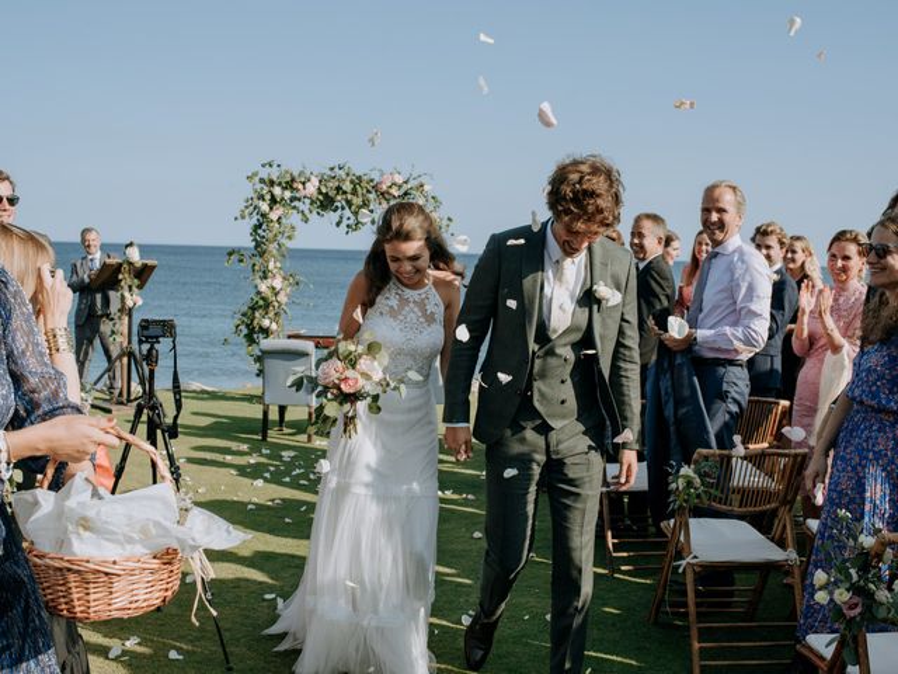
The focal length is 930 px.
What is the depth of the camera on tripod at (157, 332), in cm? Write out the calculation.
Endpoints: (137, 331), (176, 331)
Actual size ≈ 27.4 cm
Size in pixels = 176 - 137 = 39 px
Depth = focal length * actual size / size in pixels = 930 * 27.4 / 39 = 653.4 cm
